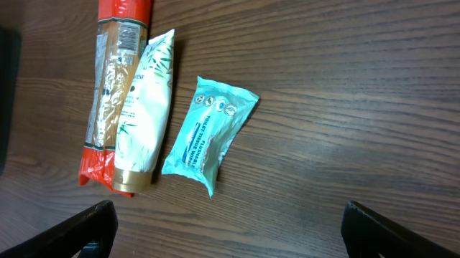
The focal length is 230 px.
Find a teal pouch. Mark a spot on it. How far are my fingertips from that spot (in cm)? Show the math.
Where the fingertips would meet: pixel (227, 213), depth ~ 9.5 cm
Teal pouch: pixel (224, 102), depth ~ 26.0 cm
Forward = object depth - fingertip depth = 26.0 - 9.5 = 16.5 cm
Right of the fingertips ~ -0.3 cm
Down from the fingertips ~ -6.3 cm
Straight-line distance = sqrt(forward**2 + right**2 + down**2) = sqrt(16.5**2 + (-0.3)**2 + (-6.3)**2) = 17.7 cm
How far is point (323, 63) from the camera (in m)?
0.244
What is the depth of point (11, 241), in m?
0.461
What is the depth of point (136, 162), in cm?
28.8
